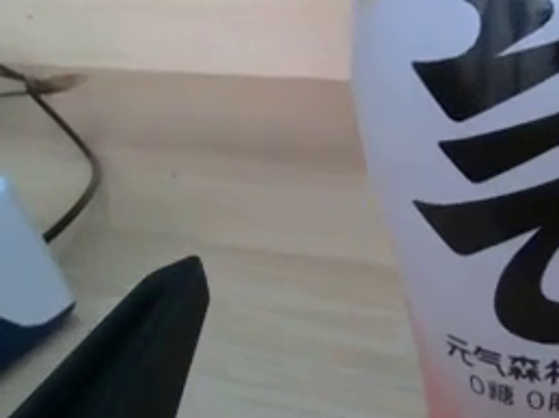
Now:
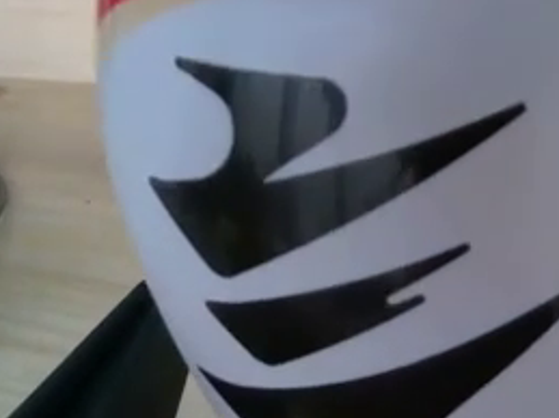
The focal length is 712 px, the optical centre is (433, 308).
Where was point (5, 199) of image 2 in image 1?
[100, 173]
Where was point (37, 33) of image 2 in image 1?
[118, 26]
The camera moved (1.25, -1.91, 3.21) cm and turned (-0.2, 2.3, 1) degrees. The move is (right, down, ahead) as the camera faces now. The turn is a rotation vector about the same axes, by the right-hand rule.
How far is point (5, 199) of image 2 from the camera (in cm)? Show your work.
Same point in image 1: (100, 173)
Lens distortion: small
Without the rotation = (100, 173) rotated by (0.2, -2.3, -1) degrees = (62, 174)
Shift in x = 62 − 5 = 57 px
Pixels from centre = 62 − 433 = -371 px
Depth = (focal length × move right − pixels from centre × move ahead) / shift = (712 × 1.25 − (-371) × 3.21) / 57 = (890 − (-1190.91)) / 57 = 2080.91 / 57 = 36.5 cm
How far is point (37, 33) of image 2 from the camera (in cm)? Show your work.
Same point in image 1: (118, 26)
Lens distortion: small
Without the rotation = (118, 26) rotated by (0.2, -2.3, -1) degrees = (78, 24)
Shift in x = 78 − 37 = 41 px
Pixels from centre = 78 − 433 = -355 px
Depth = (focal length × move right − pixels from centre × move ahead) / shift = (712 × 1.25 − (-355) × 3.21) / 41 = (890 − (-1139.55)) / 41 = 2029.55 / 41 = 49.5 cm
